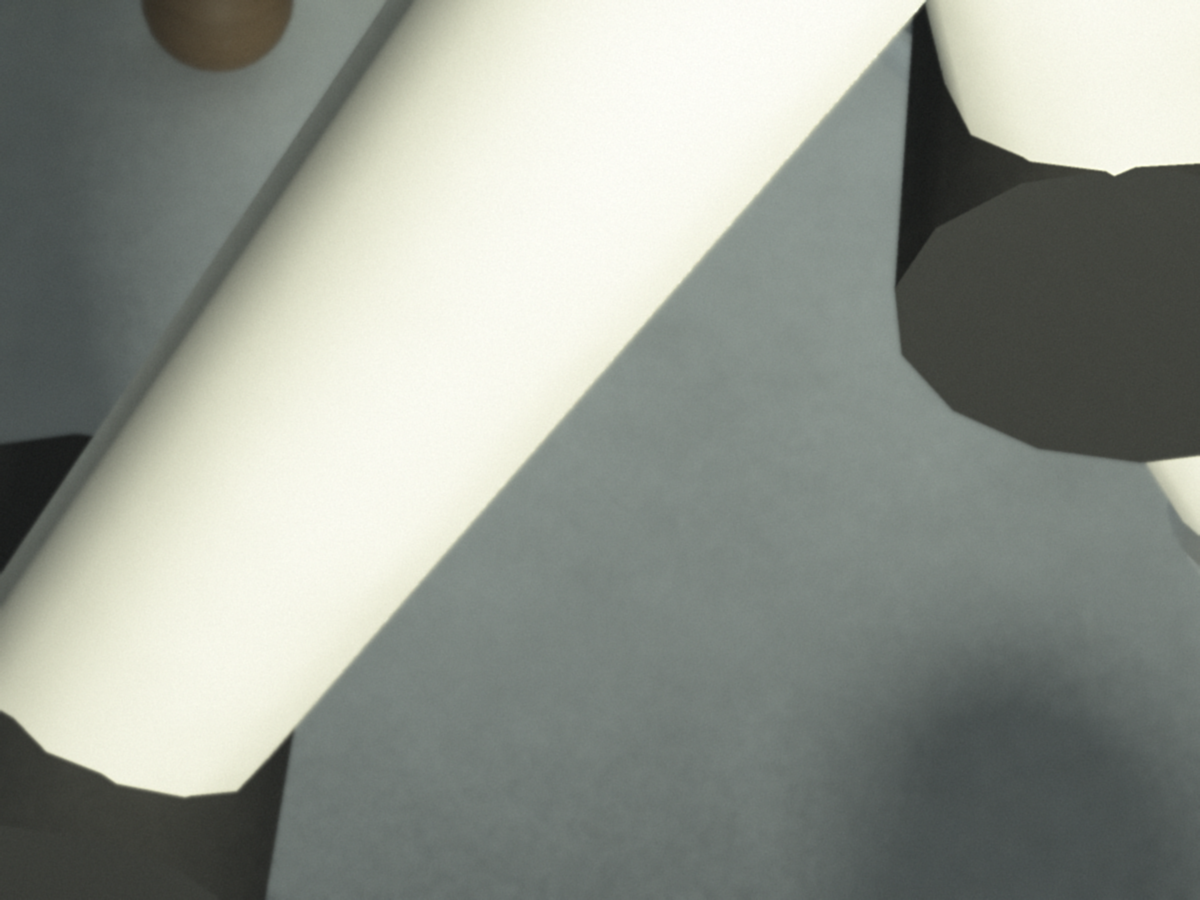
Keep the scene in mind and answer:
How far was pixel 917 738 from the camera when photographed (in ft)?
2.877

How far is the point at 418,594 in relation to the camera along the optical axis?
2.903ft

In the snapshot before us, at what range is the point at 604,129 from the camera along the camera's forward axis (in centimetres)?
45.1

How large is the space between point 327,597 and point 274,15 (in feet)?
1.384

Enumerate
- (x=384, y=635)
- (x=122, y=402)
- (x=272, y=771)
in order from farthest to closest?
1. (x=384, y=635)
2. (x=272, y=771)
3. (x=122, y=402)

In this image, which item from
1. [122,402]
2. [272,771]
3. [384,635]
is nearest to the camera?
[122,402]

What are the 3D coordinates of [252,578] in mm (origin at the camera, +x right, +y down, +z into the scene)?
(-51, 19, 545)

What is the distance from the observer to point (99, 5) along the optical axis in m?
0.976

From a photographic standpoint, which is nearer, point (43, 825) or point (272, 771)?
point (43, 825)

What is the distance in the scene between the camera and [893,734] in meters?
0.877

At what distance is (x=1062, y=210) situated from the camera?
514 mm

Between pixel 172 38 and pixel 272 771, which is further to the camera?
pixel 172 38

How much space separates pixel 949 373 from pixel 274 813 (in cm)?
15.6

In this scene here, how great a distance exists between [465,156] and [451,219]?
11mm

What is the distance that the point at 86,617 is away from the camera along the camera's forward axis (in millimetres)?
574

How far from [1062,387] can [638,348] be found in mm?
389

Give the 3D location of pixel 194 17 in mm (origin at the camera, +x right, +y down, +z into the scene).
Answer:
(-103, -110, 939)

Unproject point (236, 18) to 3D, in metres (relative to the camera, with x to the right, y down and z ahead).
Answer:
(-0.093, -0.110, 0.939)

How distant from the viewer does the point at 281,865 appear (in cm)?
84.1

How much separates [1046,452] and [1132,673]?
6.6cm

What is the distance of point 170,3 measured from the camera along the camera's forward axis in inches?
37.00

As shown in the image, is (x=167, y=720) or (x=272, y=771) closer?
(x=167, y=720)

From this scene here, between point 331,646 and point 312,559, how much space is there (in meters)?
0.032
